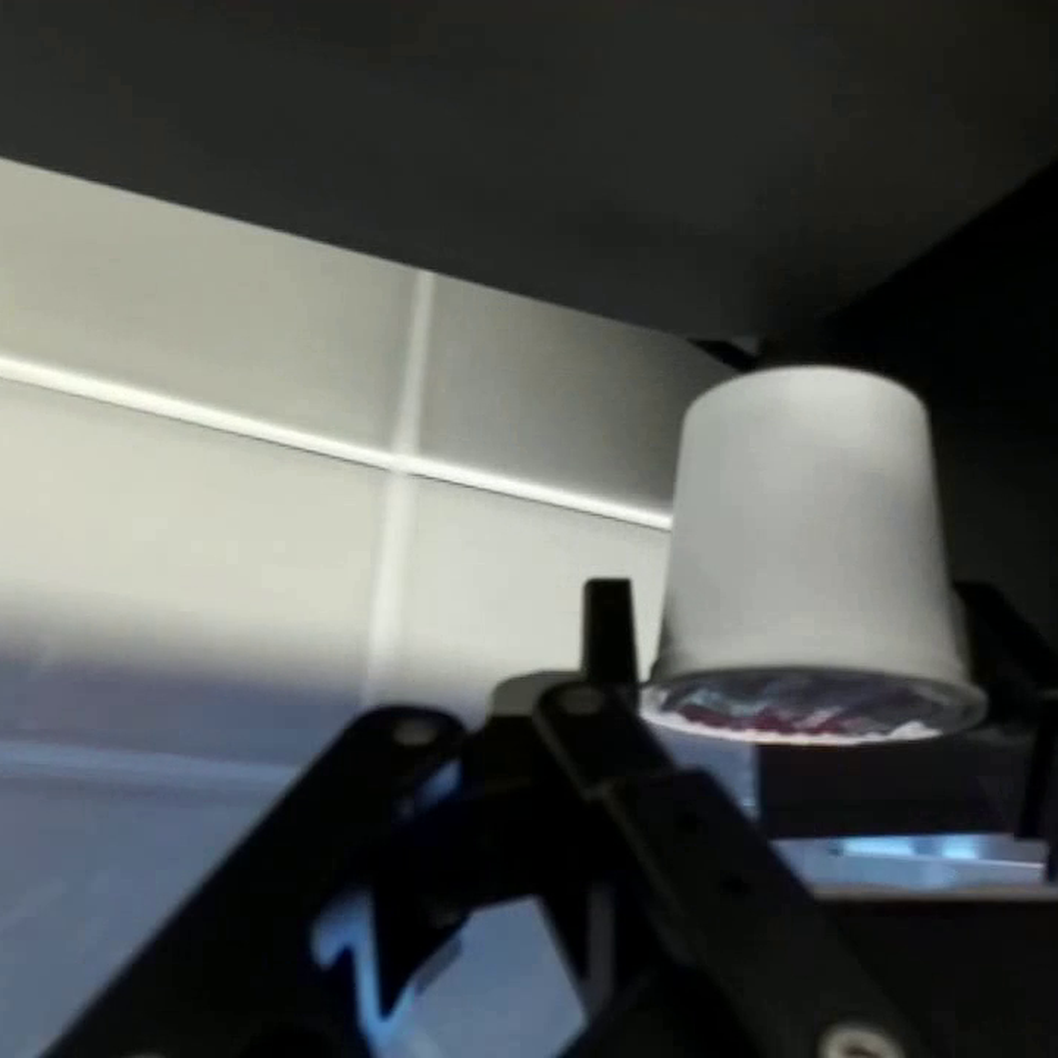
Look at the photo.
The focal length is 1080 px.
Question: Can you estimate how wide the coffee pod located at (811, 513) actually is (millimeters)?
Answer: Close to 40 millimeters.

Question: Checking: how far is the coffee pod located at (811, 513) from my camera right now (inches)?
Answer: Depth: 6.0 inches.

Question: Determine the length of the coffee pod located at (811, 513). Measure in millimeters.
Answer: Approximately 58 millimeters.

